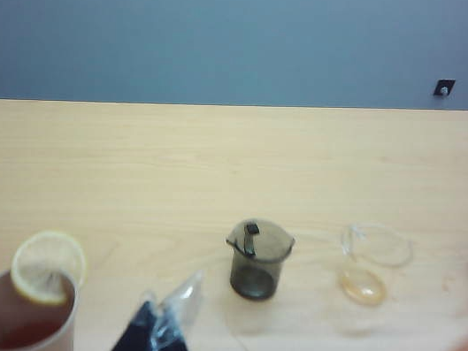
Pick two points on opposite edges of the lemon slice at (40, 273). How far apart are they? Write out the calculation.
Physical size ≈ 5.7 cm
Edges: (20, 292), (77, 241)
Apparent size = √((77 − 20)² + (292 − 241)²) = 76 px
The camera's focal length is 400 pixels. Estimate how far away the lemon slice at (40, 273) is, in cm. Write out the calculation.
Distance from the camera = focal length × physical size / apparent size = 400 × 5.7 / 76 = 30.0 cm
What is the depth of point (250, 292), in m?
0.40
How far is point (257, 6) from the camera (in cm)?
159.4
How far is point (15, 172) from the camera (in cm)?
56.1
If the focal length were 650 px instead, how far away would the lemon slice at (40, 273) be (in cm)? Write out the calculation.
Distance from the camera = focal length × physical size / apparent size = 650 × 5.7 / 76 = 48.8 cm
